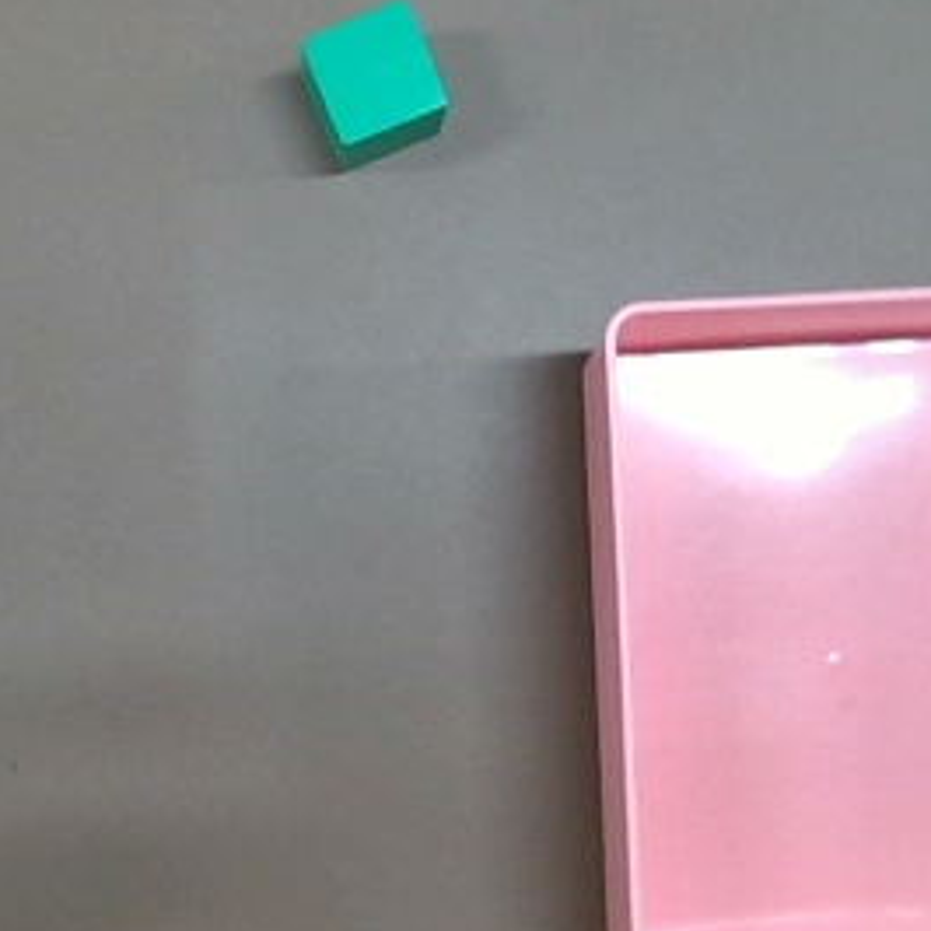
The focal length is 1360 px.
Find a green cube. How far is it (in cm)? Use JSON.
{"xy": [376, 82], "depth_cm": 57.6}
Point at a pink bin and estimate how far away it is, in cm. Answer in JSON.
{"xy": [911, 684], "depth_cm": 63.4}
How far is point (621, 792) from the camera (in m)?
0.572
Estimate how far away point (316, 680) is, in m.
0.638
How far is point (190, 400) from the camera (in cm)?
63.1
